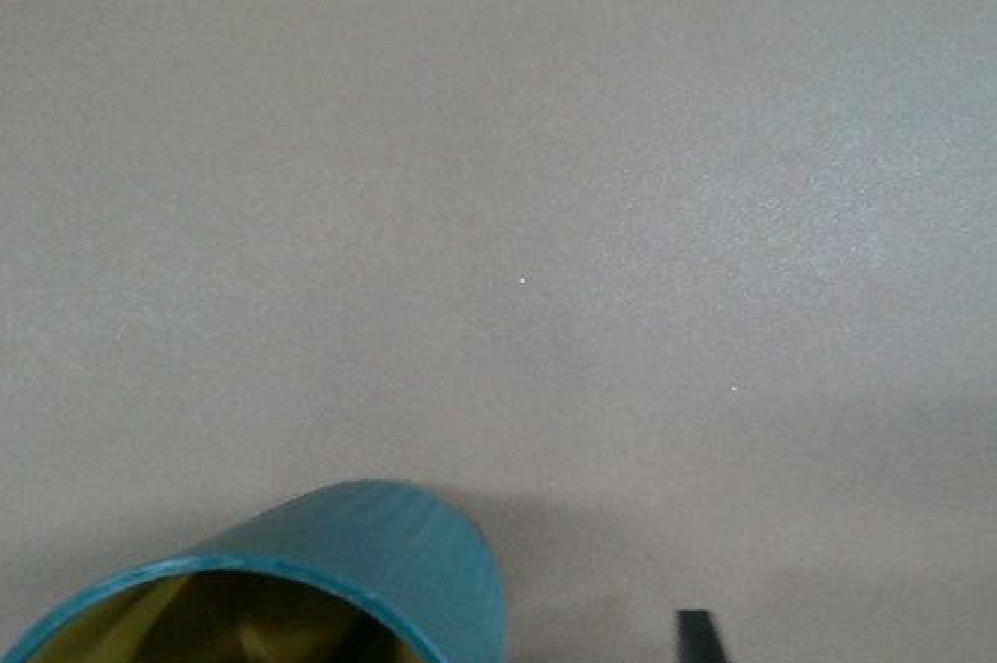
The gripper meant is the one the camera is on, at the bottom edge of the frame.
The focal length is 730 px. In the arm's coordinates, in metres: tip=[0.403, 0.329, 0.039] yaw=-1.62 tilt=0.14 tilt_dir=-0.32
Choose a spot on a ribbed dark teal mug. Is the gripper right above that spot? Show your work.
Ribbed dark teal mug: at (193, 637)
Spot straight below the gripper: (538, 591)
Error right in the picture: about -0.080 m
Error up in the picture: about 0.000 m
Picture right, in the arm's axes = (cos(yaw), sin(yaw)) = (cos(-1.62), sin(-1.62)) = (-0.049, -0.999)
Picture up, in the arm's axes = (-sin(yaw), cos(yaw)) = (0.999, -0.049)
Move = error right * picture right + error up * picture up = -0.080 * (-0.049, -0.999) + 0.000 * (0.999, -0.049) = (0.004, 0.080) m
Target = tip + move = (0.403, 0.329) + (0.004, 0.080) = (0.407, 0.409) m
Distance to move = sqrt(0.004^2 + 0.080^2) = 0.080 m
Lined up (within 0.02 m)? 0.080 >= 0.02, so no
